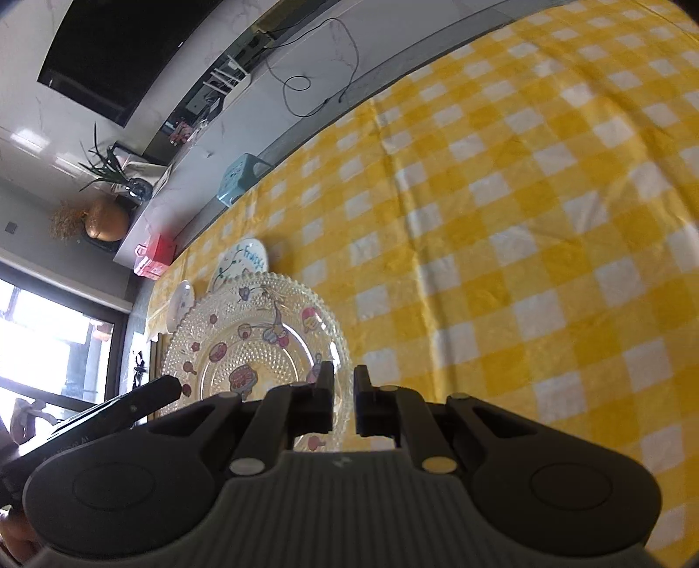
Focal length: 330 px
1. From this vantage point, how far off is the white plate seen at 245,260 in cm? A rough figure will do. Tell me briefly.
About 42 centimeters.
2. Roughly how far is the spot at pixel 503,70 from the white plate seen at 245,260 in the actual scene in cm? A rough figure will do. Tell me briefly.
Best guess: 40 centimeters.
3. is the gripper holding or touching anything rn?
The jaws are right at the rim of the large patterned plate, but it's not clear whether they're gripping it.
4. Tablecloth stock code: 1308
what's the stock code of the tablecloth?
The tablecloth's stock code is 1308.
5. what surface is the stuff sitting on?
A table covered with a yellow and white checkered cloth.
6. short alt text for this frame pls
Gripper at a patterned plate on a checkered tablecloth
